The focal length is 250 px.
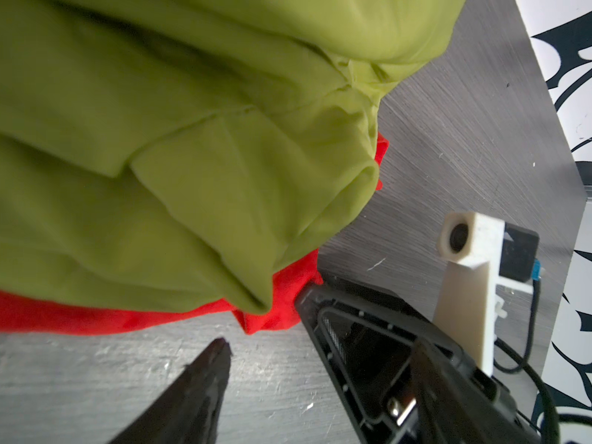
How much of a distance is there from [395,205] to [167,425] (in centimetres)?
20.7

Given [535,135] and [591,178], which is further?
[591,178]

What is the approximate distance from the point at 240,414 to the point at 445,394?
149mm

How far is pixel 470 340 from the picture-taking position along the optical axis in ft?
0.429

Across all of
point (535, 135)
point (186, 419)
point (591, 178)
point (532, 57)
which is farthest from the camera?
point (591, 178)

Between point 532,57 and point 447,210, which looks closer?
point 447,210

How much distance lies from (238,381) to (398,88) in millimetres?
238

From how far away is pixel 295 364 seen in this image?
0.190 metres

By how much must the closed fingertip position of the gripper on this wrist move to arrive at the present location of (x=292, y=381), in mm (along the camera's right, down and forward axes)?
(-8, 64, 95)

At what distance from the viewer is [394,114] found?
7.92 inches

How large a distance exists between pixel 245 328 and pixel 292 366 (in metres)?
0.056

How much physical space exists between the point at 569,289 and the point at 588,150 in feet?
1.106

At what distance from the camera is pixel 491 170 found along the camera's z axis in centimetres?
30.2

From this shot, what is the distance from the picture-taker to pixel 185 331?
0.148m

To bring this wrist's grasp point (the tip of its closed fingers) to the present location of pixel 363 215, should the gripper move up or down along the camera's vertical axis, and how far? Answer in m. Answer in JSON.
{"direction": "up", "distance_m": 0.053}

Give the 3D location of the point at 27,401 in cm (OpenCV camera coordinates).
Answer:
(-11.5, 7.2, 12.0)

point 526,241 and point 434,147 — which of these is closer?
point 526,241

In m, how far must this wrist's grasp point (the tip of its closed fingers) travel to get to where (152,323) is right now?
0.086

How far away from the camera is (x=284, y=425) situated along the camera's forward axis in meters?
0.193

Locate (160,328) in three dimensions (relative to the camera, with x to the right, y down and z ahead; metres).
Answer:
(-0.072, 0.053, 0.141)

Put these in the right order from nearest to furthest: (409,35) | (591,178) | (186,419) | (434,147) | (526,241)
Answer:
1. (186,419)
2. (409,35)
3. (526,241)
4. (434,147)
5. (591,178)

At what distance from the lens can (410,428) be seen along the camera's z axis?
12.2cm

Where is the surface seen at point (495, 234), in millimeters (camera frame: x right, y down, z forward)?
(118, 7, 137)

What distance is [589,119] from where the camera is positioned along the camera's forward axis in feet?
1.364

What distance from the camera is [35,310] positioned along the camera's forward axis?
0.111 metres

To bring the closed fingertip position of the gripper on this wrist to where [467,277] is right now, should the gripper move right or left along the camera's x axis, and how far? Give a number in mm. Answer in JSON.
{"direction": "right", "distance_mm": 97}

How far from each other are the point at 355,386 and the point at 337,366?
13 millimetres
